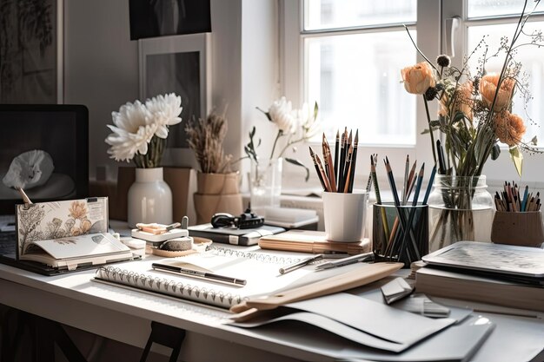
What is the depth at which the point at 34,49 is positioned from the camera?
8.27 feet

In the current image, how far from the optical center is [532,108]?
71.7 inches

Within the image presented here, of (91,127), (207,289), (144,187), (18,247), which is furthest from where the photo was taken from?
(91,127)

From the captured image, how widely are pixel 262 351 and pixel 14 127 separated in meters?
1.23

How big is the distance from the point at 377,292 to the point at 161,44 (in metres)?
1.32

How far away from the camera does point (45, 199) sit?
6.39 ft

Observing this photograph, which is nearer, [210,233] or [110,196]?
[210,233]

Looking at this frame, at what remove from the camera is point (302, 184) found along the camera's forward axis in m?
2.22

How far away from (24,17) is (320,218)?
138 centimetres

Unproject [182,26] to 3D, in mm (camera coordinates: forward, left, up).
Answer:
(2184, 283, 487)

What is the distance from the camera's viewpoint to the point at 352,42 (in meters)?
2.12

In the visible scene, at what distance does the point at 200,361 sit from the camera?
1.14 meters

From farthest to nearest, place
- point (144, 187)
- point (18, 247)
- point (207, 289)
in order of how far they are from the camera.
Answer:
point (144, 187)
point (18, 247)
point (207, 289)

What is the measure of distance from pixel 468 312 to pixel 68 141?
1318 mm

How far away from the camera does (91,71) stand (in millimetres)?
2449

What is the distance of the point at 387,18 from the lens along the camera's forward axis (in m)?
2.03

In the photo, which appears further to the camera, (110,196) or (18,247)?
(110,196)

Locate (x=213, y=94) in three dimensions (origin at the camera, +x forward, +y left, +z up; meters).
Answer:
(2.16, 0.18, 0.27)

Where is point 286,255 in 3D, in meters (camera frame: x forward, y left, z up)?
(1.55, -0.03, -0.17)

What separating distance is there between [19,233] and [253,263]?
50 centimetres

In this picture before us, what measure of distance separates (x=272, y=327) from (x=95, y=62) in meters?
1.66

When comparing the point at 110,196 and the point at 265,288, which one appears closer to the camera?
the point at 265,288

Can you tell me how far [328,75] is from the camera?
2.18 metres
